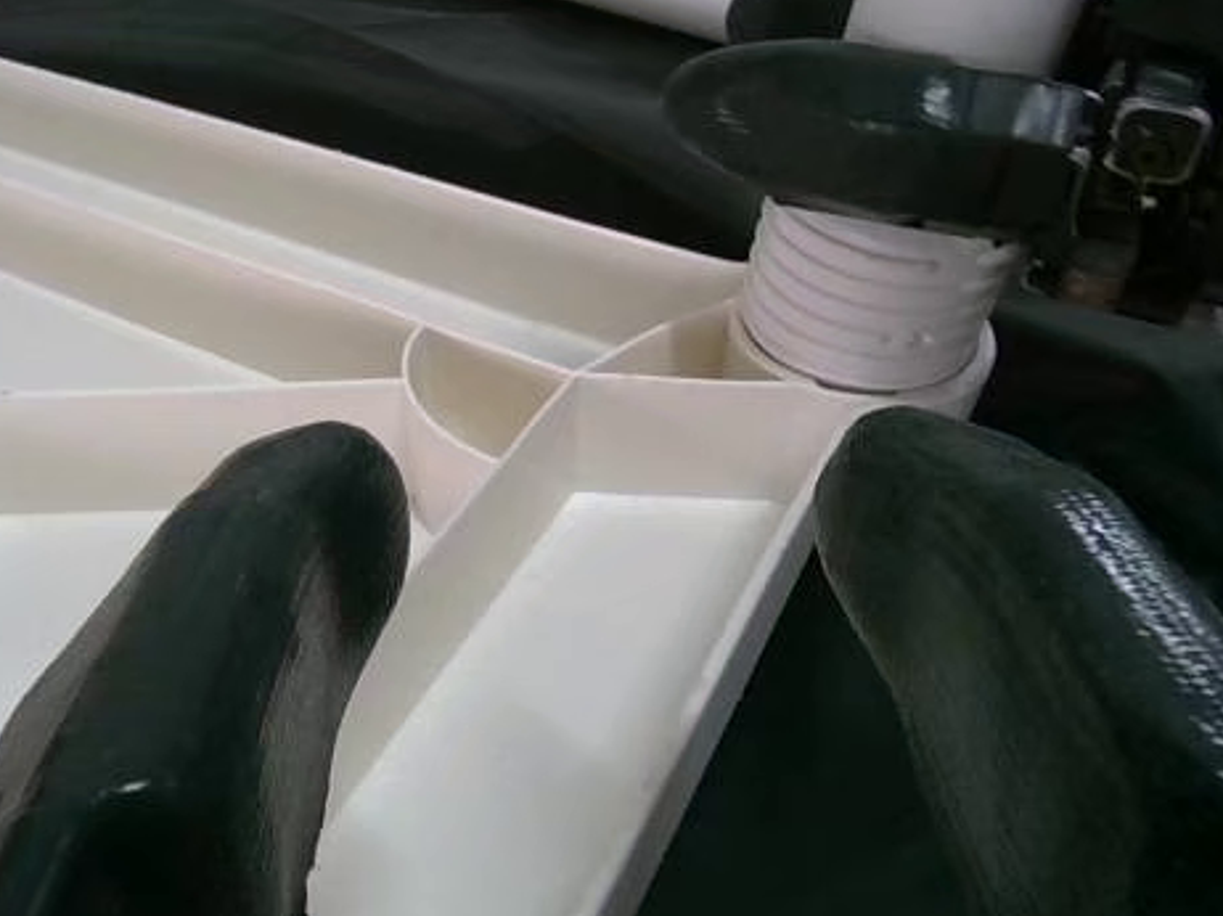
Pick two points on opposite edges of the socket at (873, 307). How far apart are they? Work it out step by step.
Actual size: about 4.5 cm
Edges: (745, 285), (982, 326)
Size in pixels = sqrt((982 - 745)^2 + (326 - 285)^2) = 241 px
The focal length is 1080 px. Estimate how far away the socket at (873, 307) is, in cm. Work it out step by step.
Depth = focal length * actual size / size in pixels = 1080 * 4.5 / 241 = 20.2 cm
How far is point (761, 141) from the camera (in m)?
0.188
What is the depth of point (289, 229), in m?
0.266
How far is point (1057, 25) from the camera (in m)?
0.178
